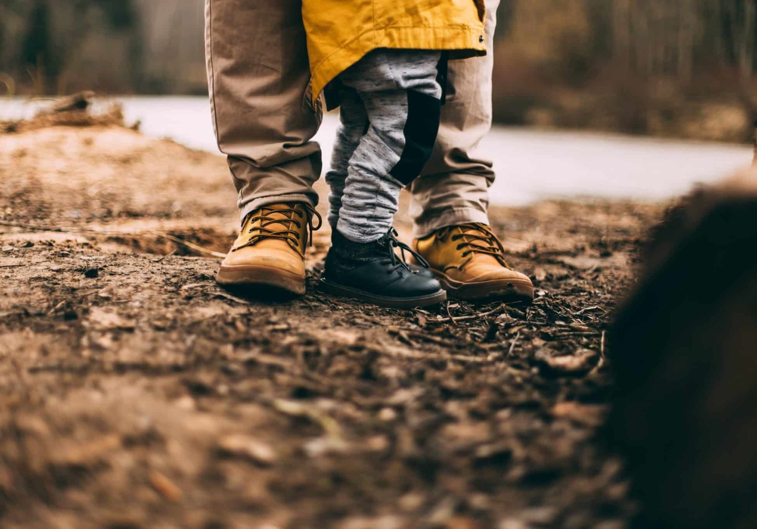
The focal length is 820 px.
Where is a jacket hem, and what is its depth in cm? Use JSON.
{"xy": [399, 40], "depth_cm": 96.3}
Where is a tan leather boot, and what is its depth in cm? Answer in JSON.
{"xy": [472, 264], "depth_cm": 114.9}
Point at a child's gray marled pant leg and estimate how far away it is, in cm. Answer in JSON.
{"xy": [384, 139], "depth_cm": 102.1}
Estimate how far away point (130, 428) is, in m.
0.709
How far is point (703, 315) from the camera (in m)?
0.649
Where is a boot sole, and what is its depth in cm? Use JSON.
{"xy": [385, 299], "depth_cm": 106.0}
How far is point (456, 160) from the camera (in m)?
1.218
